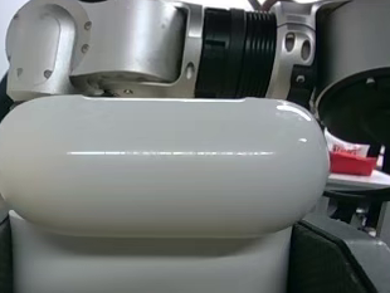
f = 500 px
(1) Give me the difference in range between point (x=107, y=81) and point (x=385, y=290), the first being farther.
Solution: My estimate is 170 millimeters.
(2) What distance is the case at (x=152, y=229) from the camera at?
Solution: Somewhere near 78 millimeters.
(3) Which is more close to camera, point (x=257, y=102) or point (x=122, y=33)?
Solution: Should be point (x=257, y=102).
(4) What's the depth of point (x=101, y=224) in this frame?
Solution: I'd estimate 76 millimeters.
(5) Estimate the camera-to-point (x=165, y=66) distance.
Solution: About 238 millimeters.
